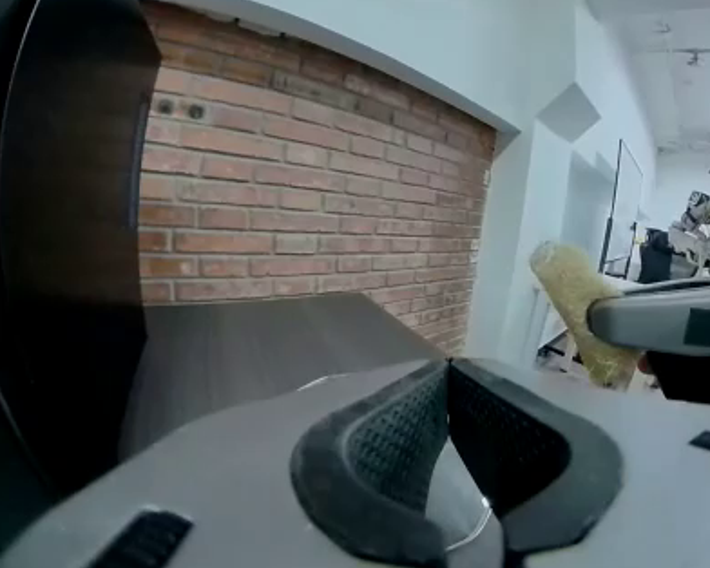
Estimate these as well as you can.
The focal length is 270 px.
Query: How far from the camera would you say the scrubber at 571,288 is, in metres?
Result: about 0.127 m
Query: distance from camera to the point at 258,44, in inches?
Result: about 20.9 in
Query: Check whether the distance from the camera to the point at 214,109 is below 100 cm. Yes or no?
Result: yes
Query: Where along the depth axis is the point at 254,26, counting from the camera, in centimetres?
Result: about 49.6 cm
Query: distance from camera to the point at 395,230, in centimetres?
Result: about 89.2 cm
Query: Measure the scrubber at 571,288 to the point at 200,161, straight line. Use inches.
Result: about 29.0 in
